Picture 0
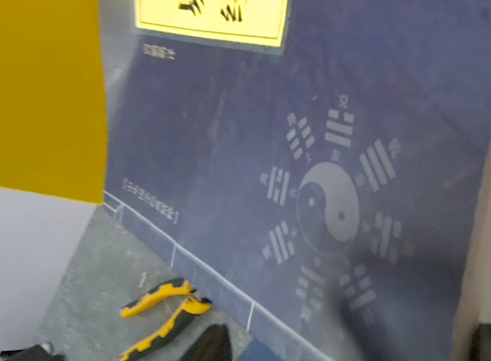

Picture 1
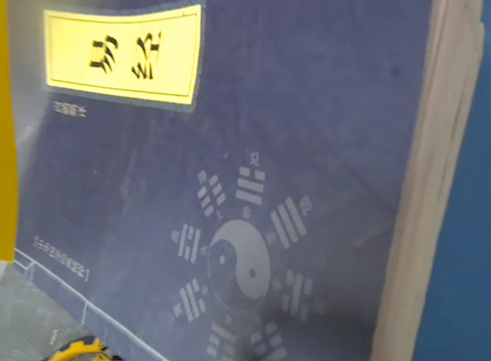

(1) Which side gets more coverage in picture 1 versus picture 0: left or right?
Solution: Right
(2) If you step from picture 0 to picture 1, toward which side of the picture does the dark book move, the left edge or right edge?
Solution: Left edge
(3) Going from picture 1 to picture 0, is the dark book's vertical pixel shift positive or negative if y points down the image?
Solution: Negative
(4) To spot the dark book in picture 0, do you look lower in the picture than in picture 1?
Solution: No
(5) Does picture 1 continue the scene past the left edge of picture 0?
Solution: No
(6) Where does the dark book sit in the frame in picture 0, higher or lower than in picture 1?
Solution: Higher
